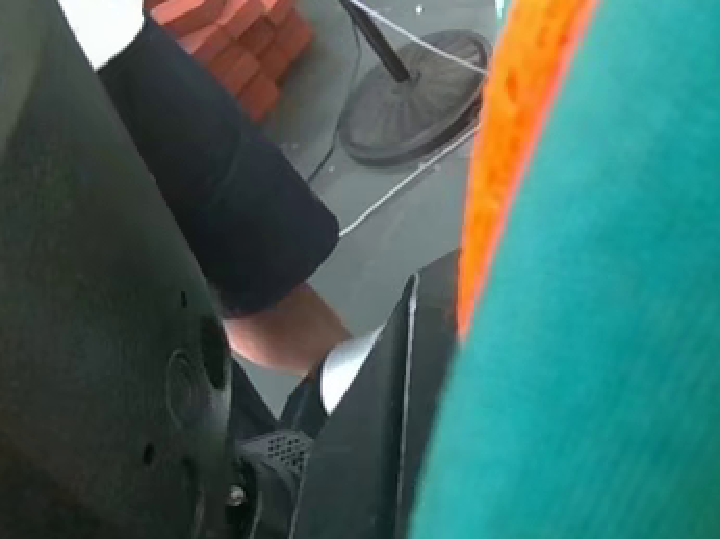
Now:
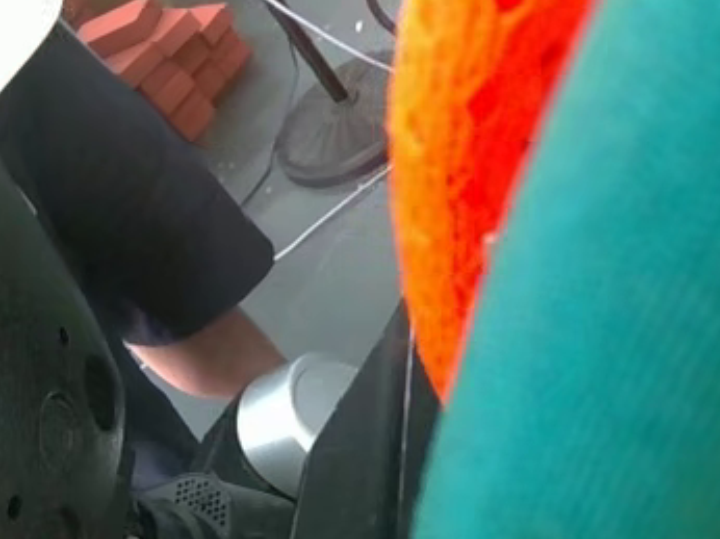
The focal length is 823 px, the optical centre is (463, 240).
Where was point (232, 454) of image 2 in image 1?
[316, 415]
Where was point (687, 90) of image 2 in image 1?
moved
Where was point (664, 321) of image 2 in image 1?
moved
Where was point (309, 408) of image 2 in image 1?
hidden
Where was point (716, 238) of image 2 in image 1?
moved
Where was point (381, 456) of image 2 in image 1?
on the gripper
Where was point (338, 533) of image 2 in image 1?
on the gripper
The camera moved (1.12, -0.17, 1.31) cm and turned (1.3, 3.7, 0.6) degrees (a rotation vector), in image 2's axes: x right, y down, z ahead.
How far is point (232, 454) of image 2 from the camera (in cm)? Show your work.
Same point in image 1: (316, 415)
Lens distortion: small
Corrected for the turn = (316, 415) rotated by (-1.3, -3.7, -0.6) degrees = (262, 439)
Shift in x = 262 - 232 = 30 px
Pixels from centre = 262 - 463 = -201 px
Depth = (focal length * move right - pixels from centre * move ahead) / shift = (823 * 1.12 - (-201) * 1.31) / 30 = (921.76 - (-263.31)) / 30 = 1185.07 / 30 = 39.5 cm
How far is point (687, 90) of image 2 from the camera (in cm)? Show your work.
Same point in image 1: it moved, so can't triangulate
Estimated depth ~ 5.1 cm
